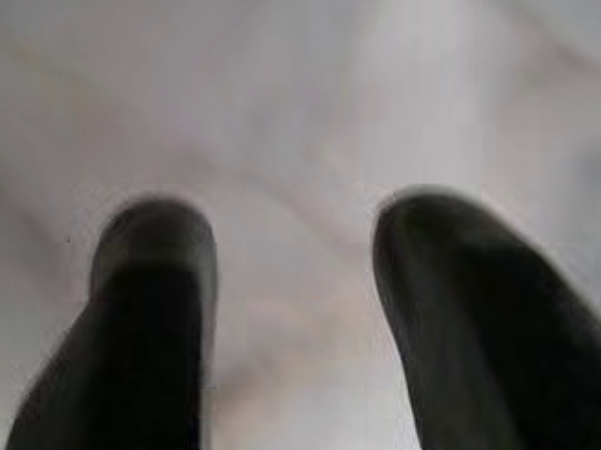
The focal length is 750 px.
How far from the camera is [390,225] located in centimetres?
10.5

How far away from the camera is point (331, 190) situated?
667mm

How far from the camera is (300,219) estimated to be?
0.660m

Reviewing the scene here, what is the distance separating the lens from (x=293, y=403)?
25.30 inches

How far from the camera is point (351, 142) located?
2.213 ft

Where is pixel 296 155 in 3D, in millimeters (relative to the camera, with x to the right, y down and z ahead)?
(-4, -62, 665)

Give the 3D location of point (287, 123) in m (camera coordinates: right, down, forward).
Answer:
(-0.013, -0.090, 0.667)

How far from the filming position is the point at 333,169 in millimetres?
669

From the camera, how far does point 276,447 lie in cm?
63.8

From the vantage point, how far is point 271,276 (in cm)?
65.1

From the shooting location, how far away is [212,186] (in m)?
0.651
